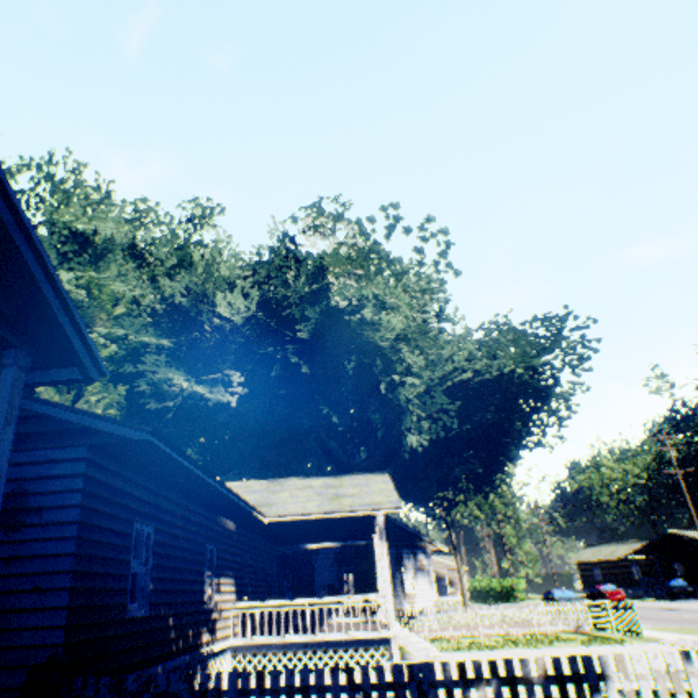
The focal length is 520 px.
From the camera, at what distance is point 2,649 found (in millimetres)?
6931

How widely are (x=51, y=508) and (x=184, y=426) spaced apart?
26.9m

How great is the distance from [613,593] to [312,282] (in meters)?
44.3

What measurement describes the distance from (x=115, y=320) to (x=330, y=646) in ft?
62.5

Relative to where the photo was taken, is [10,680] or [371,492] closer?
[10,680]

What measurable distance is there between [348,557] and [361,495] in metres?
14.3

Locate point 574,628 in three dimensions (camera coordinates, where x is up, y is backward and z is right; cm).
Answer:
(-1287, -2586, 1022)

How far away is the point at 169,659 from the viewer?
10823 millimetres

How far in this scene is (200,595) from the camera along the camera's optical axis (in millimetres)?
13327

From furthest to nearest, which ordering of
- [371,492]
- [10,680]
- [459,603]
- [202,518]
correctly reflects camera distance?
[459,603] → [371,492] → [202,518] → [10,680]

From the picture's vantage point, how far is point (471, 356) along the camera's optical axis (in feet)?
91.6

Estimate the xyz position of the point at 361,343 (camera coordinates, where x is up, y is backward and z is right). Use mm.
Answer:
(283, -24268, 449)

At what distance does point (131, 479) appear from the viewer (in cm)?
969

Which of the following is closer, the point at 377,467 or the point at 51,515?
the point at 51,515

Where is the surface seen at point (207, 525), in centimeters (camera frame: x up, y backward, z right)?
(-493, -1449, -402)

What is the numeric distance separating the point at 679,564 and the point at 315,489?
236 ft

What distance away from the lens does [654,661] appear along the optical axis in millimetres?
6982

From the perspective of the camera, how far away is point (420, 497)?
28.2 m

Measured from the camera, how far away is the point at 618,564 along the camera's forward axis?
72803 millimetres

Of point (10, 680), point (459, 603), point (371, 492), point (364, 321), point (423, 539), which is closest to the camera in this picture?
point (10, 680)

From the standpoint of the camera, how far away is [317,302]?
2624 cm

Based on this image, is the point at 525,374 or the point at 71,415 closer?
the point at 71,415

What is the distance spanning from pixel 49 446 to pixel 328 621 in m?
20.6
